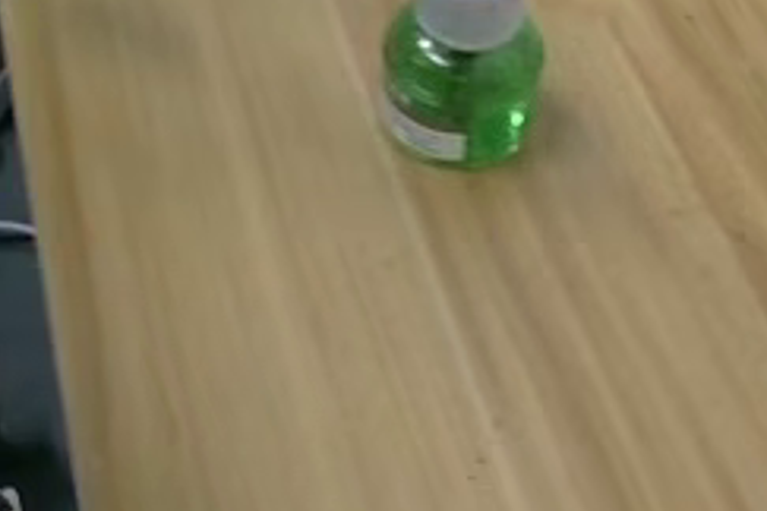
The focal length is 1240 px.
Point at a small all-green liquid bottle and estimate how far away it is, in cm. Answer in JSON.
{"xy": [462, 48], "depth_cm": 31.7}
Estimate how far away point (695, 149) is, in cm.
34.4
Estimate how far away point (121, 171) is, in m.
0.328
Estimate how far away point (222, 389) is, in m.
0.294
